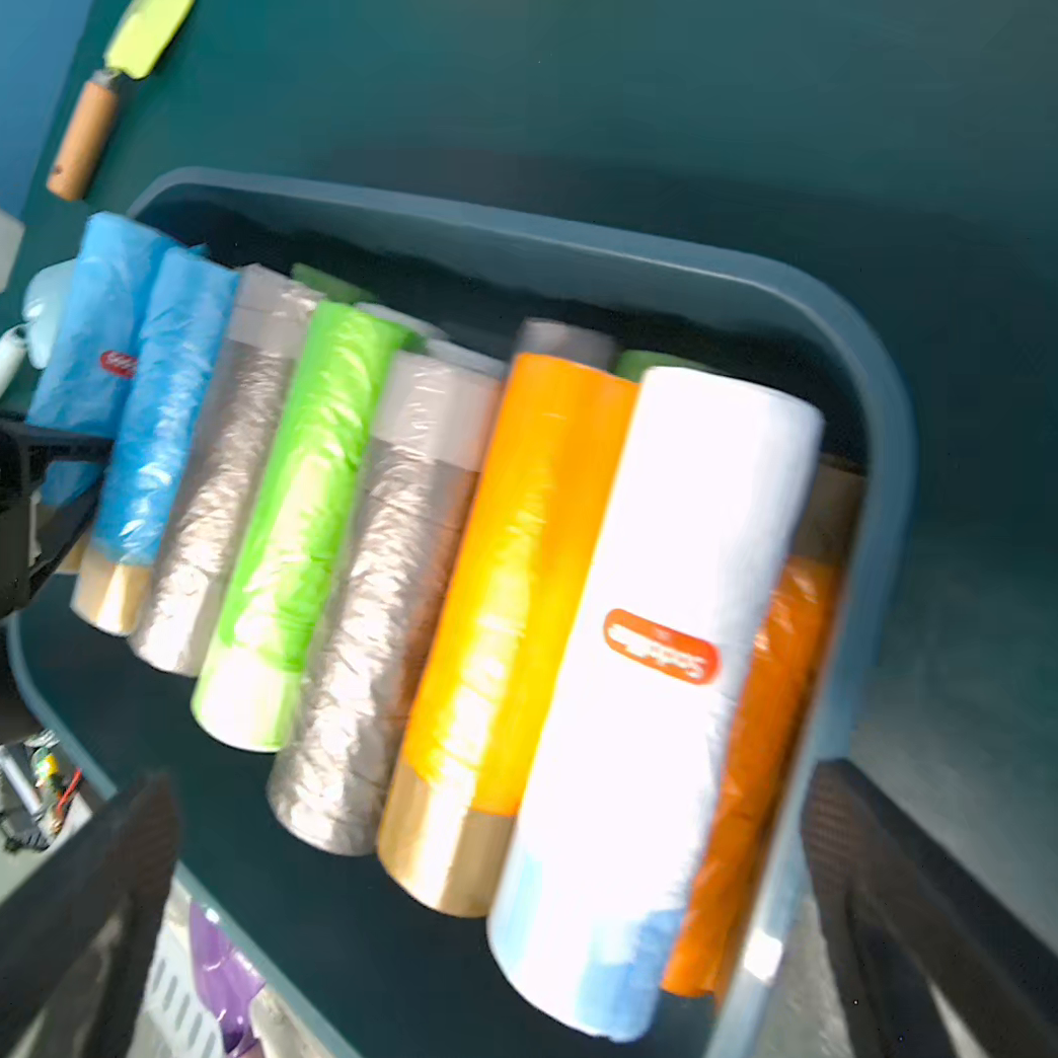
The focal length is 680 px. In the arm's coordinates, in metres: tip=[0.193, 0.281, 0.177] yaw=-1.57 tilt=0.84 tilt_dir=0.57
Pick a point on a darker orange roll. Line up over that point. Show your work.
Darker orange roll: at (760, 753)
Spot straight below the gripper: (653, 737)
Error right in the image: about 0.018 m
Error up in the image: about -0.007 m
Image right, in the arm's axes = (cos(yaw), sin(yaw)) = (cos(-1.57), sin(-1.57)) = (0.001, -1.000)
Image up, in the arm's axes = (-sin(yaw), cos(yaw)) = (1.000, 0.001)
Move = error right * image right + error up * image up = 0.018 * (0.001, -1.000) + (-0.007) * (1.000, 0.001) = (-0.007, -0.018) m
New position = tip + move = (0.193, 0.281) + (-0.007, -0.018) = (0.186, 0.263) m
Length of the move = sqrt((-0.007)^2 + (-0.018)^2) = 0.019 m
Lined up already (within 0.02 m)? 0.019 < 0.02, so yes
